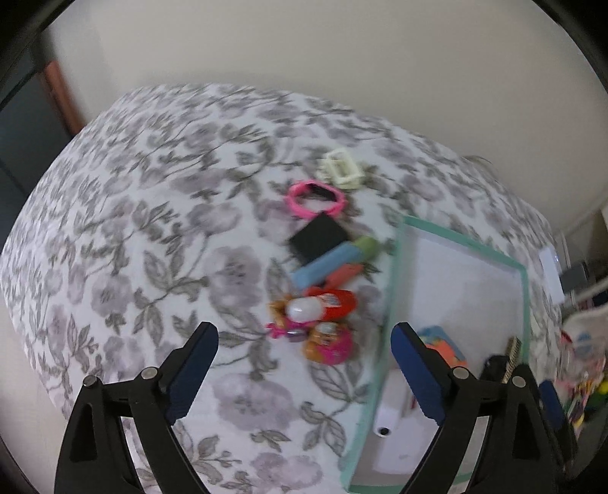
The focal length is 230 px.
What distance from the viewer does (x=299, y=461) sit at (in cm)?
16.1

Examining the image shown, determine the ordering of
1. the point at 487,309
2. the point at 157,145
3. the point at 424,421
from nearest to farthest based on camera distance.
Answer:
the point at 424,421 < the point at 487,309 < the point at 157,145

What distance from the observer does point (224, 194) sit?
0.27 meters

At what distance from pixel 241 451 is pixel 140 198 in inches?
13.14

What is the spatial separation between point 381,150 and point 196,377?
1.210 feet

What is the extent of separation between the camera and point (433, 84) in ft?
0.92

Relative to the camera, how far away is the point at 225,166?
0.955 ft

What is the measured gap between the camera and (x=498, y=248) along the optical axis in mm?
272

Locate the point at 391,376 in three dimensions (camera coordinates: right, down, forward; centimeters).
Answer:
(7.3, 9.4, 16.6)

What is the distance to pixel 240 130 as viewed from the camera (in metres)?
0.33

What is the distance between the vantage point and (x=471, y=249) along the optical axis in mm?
245

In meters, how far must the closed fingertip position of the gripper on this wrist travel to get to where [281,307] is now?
0.07

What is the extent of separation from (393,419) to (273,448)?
4.45 inches

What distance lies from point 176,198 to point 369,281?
0.846 ft

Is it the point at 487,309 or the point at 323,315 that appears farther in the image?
the point at 487,309

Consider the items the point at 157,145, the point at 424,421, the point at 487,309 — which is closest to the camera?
the point at 424,421

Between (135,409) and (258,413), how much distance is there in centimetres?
16.2

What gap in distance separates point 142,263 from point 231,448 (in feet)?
0.73

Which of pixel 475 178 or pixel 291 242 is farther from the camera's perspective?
pixel 475 178

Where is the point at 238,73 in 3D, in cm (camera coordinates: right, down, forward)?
(-14.7, -42.8, 39.1)

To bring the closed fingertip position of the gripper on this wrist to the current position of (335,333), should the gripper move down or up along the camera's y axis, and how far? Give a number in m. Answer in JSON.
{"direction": "down", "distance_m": 0.025}

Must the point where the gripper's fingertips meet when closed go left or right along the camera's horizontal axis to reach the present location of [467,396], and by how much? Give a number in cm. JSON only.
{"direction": "right", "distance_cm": 5.5}

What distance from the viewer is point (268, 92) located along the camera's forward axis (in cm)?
38.4

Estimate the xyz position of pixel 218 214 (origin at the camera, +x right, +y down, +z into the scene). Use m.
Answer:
(-0.099, -0.056, 0.259)

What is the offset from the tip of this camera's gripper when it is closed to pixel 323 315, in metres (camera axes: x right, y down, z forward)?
(0.017, 0.008, 0.052)

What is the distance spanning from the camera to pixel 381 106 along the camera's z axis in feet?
1.21
